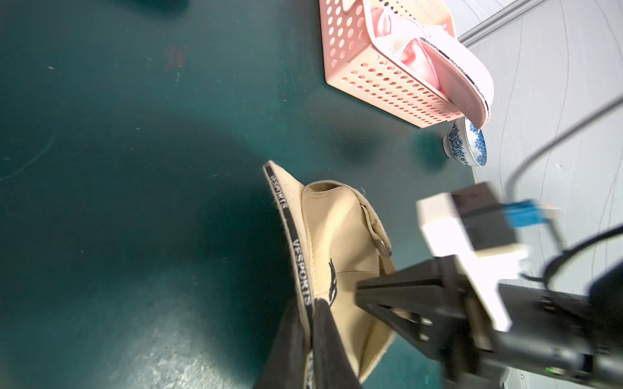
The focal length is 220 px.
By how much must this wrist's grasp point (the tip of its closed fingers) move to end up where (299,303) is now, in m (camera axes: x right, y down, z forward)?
(-0.003, -0.011, -0.016)

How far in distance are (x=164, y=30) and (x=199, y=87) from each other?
4.8 centimetres

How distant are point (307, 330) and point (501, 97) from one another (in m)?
0.796

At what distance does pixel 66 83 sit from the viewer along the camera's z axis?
139mm

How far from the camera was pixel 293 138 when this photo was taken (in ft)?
0.792

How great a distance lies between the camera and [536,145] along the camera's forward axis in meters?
0.543

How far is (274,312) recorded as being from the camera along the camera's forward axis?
194 millimetres

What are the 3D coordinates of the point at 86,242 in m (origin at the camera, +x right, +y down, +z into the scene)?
(-0.135, 0.031, 0.132)

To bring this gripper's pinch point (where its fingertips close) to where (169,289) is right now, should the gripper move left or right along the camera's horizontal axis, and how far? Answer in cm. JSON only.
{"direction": "left", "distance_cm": 9.7}

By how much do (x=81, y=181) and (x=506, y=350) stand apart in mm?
293

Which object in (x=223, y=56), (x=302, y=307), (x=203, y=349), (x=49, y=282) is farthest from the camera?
(x=223, y=56)

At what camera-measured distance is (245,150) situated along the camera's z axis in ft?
0.672

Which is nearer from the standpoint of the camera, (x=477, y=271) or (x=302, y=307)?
(x=302, y=307)

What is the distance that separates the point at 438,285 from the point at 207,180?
20.0cm

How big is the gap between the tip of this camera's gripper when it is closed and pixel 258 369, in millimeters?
128

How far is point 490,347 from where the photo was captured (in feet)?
0.479

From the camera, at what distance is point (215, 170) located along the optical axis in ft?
0.609

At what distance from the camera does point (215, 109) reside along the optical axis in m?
0.195

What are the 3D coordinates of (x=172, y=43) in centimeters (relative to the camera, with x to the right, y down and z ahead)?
(-11.4, -11.3, 18.3)

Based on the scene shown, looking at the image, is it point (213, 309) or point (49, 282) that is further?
point (213, 309)

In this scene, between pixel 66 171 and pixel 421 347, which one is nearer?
pixel 66 171

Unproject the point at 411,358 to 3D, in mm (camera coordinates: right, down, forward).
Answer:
(142, 218, 298)

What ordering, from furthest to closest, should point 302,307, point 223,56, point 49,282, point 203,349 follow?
point 223,56, point 203,349, point 49,282, point 302,307

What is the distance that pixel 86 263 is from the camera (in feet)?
0.428

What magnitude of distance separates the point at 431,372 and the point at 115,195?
431 mm

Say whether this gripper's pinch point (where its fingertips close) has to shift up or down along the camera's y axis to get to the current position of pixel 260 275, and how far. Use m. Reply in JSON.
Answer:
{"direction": "down", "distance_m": 0.021}

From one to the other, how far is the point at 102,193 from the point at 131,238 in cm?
3.2
